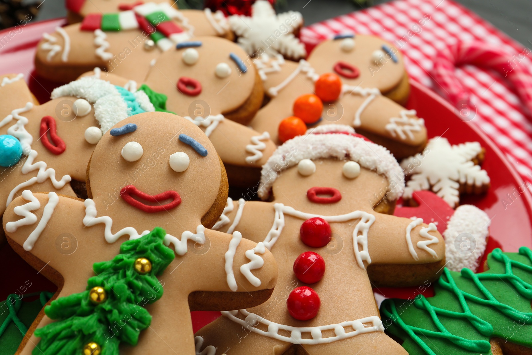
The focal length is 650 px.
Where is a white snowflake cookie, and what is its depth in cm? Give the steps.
Pixel: (446, 170)
Opposite edges: (405, 172), (483, 170)
Size in pixels = √((483 − 405)² + (172 − 170)²) = 78 px
True size ≈ 3.2 cm
Distance = focal length × true size / size in pixels = 650 × 3.2 / 78 = 26.7 cm
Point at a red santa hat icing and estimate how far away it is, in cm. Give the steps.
Pixel: (333, 149)
Opposite edges: (272, 154), (395, 158)
Size in pixels = √((395 − 272)² + (158 − 154)²) = 123 px
True size ≈ 4.4 cm
Distance = focal length × true size / size in pixels = 650 × 4.4 / 123 = 23.3 cm
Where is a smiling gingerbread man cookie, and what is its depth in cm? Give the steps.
Pixel: (345, 92)
Opposite edges: (259, 73), (423, 120)
Size in pixels = √((423 − 259)² + (120 − 73)²) = 171 px
True size ≈ 7.1 cm
Distance = focal length × true size / size in pixels = 650 × 7.1 / 171 = 27.0 cm
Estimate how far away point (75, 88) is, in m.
0.227
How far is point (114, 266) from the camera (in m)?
0.188
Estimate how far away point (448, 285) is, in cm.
22.1
